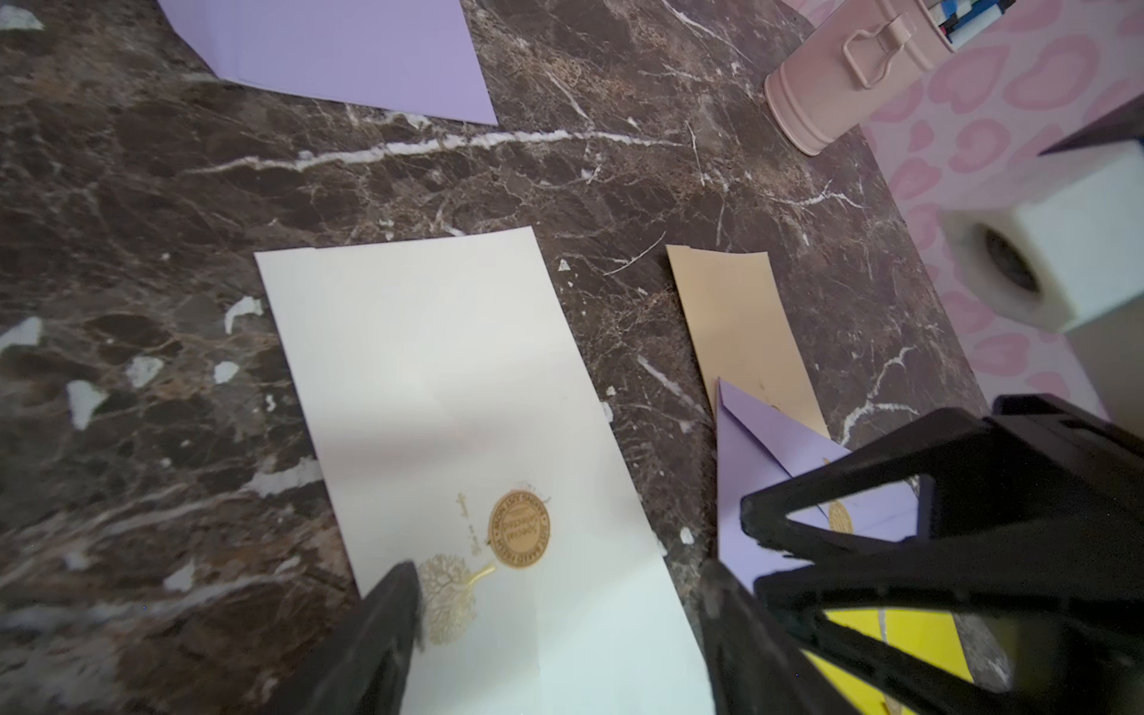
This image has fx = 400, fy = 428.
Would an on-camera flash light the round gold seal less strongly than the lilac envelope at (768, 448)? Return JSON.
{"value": "no"}
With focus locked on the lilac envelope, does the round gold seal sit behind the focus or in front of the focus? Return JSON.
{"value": "in front of the focus"}
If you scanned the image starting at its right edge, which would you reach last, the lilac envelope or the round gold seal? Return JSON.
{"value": "the round gold seal"}
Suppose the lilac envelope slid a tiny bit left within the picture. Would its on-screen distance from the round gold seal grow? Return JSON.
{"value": "no"}
